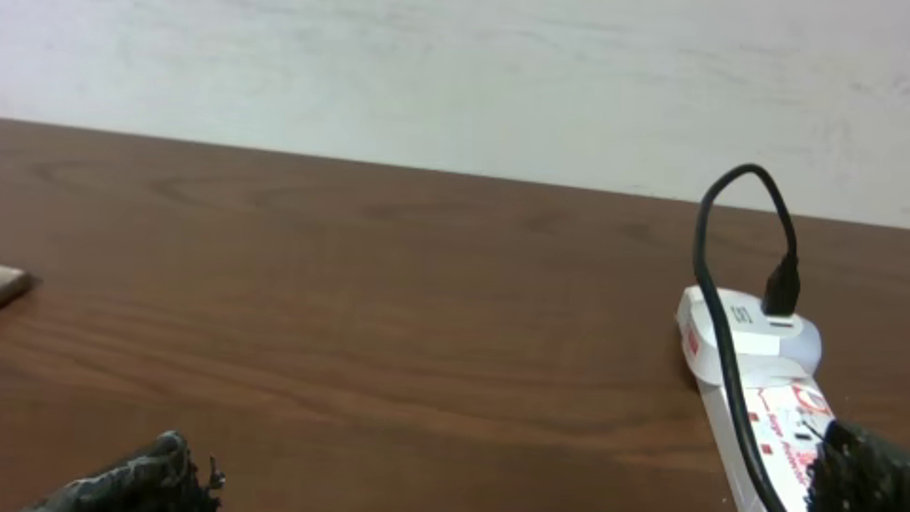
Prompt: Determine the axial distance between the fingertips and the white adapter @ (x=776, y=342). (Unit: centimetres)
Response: 21.2 centimetres.

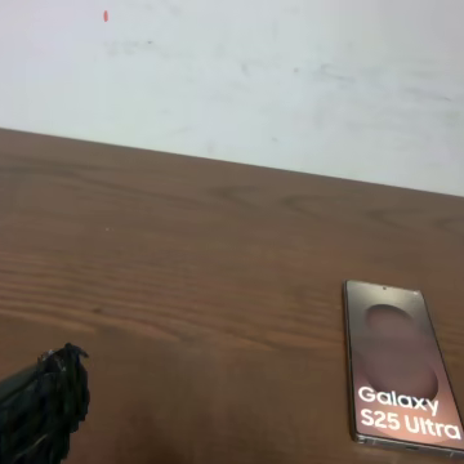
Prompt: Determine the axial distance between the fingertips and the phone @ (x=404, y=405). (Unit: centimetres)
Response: 14.2 centimetres.

